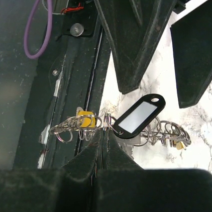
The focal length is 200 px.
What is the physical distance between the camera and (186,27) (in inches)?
6.05

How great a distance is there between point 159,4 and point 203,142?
0.953 ft

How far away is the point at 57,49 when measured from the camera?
0.423m

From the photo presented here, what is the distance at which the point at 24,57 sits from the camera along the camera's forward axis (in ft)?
1.439

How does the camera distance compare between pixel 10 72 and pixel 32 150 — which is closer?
pixel 32 150

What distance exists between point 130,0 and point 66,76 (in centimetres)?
31.6

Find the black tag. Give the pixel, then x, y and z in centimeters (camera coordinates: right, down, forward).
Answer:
[138,116], at (2.4, 0.8, 14.5)

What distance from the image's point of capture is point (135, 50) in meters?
0.104

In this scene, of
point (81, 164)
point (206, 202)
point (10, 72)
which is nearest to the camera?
point (206, 202)

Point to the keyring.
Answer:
[69,127]

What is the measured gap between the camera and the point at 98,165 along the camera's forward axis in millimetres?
85

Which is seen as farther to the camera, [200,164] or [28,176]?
[200,164]

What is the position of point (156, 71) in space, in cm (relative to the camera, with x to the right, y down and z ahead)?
(9.5, -6.5, 36.7)

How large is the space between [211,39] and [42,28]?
394 mm

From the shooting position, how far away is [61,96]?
1.314ft

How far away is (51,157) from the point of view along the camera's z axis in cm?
38.1

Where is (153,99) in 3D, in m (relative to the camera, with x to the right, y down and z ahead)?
(0.037, -0.005, 0.153)

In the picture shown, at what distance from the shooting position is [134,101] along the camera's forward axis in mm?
365

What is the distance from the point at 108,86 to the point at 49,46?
0.162 metres
